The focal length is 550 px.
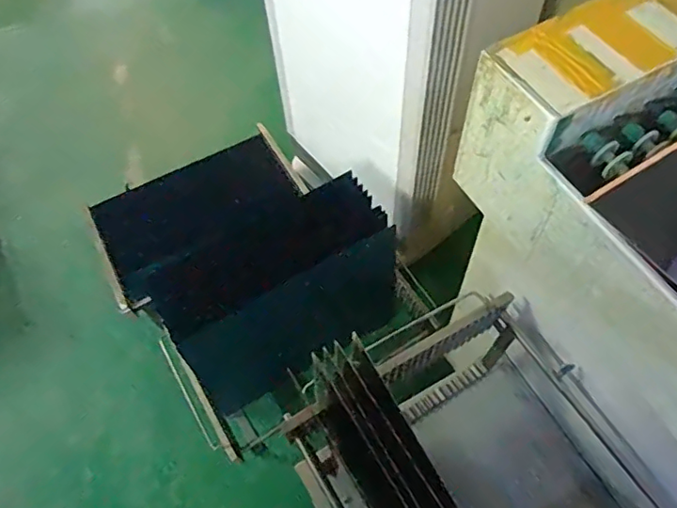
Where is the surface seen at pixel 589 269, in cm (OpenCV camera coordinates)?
(32.5, 2.0, 71.5)

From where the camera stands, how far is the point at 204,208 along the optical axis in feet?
4.981

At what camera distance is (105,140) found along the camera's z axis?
204.1cm

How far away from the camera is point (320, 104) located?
173.7 cm

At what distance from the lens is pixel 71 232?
1867 mm

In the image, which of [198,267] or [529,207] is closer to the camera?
[529,207]

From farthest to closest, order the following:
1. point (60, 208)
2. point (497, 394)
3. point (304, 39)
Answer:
point (60, 208)
point (304, 39)
point (497, 394)

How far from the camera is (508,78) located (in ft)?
2.276

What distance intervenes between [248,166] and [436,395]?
0.829 m

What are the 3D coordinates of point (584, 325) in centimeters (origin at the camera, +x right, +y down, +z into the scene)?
(36.2, 10.5, 81.2)

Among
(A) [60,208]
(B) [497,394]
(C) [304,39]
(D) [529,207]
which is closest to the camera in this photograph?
(D) [529,207]

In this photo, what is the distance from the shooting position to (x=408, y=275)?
151.6 centimetres

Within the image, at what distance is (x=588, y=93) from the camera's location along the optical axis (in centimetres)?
66.6

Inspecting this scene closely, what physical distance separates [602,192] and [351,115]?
117.5 centimetres

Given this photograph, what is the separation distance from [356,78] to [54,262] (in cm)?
114.8

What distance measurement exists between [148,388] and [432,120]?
1.016 metres

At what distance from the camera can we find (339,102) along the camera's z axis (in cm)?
172.7

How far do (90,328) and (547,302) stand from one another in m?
1.364

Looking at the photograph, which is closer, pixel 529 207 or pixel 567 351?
pixel 529 207

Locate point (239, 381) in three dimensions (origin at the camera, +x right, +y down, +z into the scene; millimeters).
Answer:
(-255, 328, 1418)

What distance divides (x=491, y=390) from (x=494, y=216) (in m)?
0.355

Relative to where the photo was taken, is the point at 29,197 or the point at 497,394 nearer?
the point at 497,394

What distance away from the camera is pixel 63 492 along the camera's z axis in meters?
1.297
